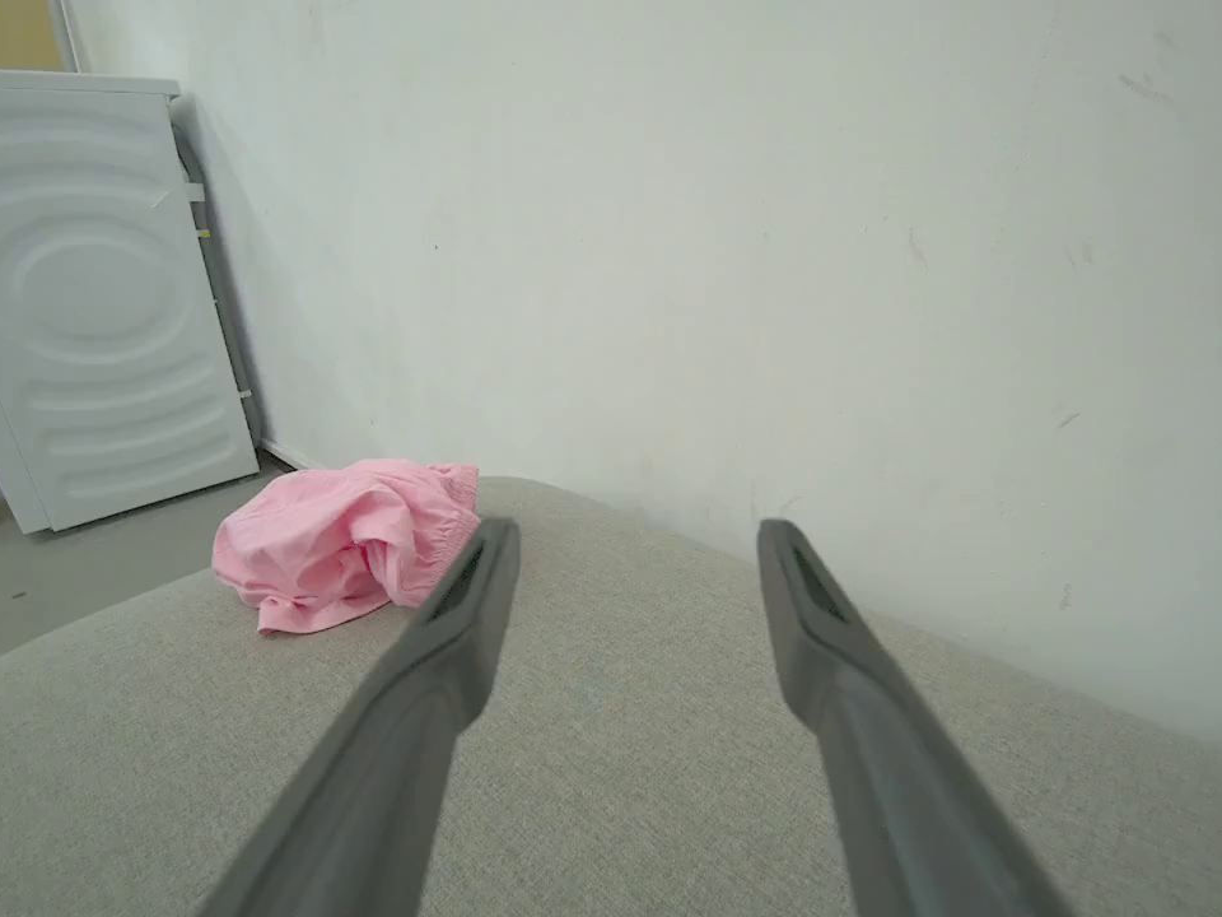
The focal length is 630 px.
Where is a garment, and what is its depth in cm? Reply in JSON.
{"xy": [341, 545], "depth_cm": 38.9}
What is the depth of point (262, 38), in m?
1.02
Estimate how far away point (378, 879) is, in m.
0.06
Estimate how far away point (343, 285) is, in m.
1.09
